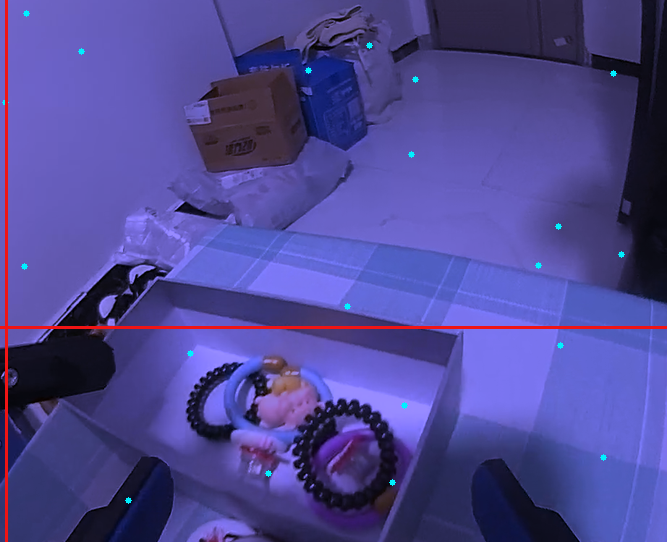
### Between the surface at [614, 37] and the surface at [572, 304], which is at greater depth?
The surface at [614, 37], I'd say.

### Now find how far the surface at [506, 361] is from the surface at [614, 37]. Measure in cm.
roughly 230.1 centimeters

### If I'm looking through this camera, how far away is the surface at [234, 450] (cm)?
Somewhere near 22.1 centimeters.

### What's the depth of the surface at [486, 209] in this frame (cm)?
Close to 105.3 centimeters.

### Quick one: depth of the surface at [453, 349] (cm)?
That's 17.3 centimeters.

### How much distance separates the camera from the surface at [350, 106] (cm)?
136.2 centimeters, roughly.

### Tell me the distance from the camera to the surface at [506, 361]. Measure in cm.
23.5 centimeters, roughly.

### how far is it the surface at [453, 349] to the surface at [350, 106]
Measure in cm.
Around 131.5 centimeters.

